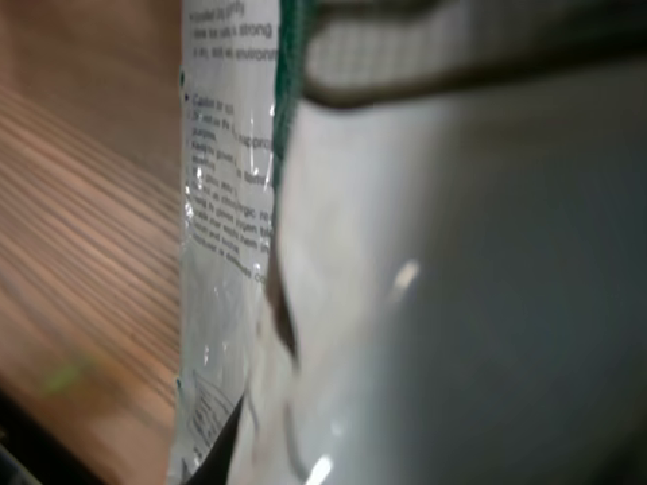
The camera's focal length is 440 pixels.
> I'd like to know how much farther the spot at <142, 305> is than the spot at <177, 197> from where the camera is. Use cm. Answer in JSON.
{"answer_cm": 3.1}
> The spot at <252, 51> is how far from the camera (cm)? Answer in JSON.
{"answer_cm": 13.2}
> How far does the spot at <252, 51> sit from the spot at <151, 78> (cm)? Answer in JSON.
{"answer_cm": 5.0}
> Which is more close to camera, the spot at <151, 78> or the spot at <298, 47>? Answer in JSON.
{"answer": "spot at <298, 47>"}
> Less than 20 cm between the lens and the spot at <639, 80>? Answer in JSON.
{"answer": true}
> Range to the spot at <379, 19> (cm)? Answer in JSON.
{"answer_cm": 11.6}
